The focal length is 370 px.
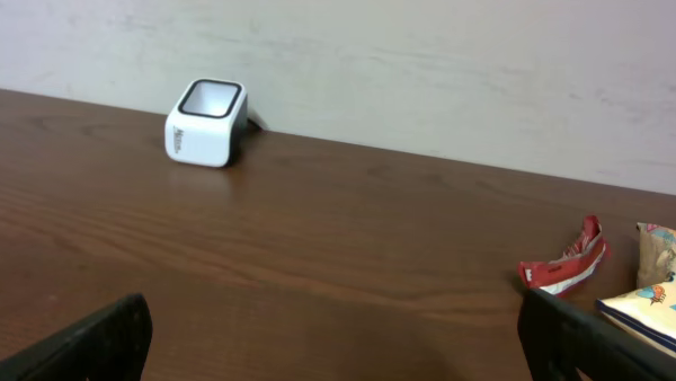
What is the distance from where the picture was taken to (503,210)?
48.2 cm

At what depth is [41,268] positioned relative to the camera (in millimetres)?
306

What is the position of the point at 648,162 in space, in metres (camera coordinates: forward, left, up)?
(0.576, -0.481, 0.043)

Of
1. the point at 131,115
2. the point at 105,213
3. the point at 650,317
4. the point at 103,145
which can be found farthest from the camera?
the point at 131,115

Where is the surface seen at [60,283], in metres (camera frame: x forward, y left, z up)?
(0.296, 0.232, -0.078)

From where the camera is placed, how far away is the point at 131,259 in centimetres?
32.8

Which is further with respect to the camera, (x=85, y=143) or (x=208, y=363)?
(x=85, y=143)

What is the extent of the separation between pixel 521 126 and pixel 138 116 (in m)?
0.624

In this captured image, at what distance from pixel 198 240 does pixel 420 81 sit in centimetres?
39.0

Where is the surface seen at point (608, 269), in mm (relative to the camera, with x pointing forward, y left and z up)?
(399, -293, -86)

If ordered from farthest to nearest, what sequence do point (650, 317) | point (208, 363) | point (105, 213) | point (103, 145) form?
point (103, 145) > point (105, 213) > point (650, 317) > point (208, 363)

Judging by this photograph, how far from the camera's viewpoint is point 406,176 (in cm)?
53.2

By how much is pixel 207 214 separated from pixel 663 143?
0.660 metres

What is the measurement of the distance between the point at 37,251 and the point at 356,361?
301 mm

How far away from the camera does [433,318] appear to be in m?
0.313

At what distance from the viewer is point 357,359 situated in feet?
0.887

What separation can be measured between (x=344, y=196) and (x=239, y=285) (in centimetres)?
19.0

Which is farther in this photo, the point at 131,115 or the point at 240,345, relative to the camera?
the point at 131,115

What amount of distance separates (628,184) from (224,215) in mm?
622

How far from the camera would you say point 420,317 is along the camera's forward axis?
0.313 m

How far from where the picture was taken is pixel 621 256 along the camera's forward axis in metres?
0.424

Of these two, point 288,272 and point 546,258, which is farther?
point 546,258

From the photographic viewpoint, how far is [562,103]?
547mm
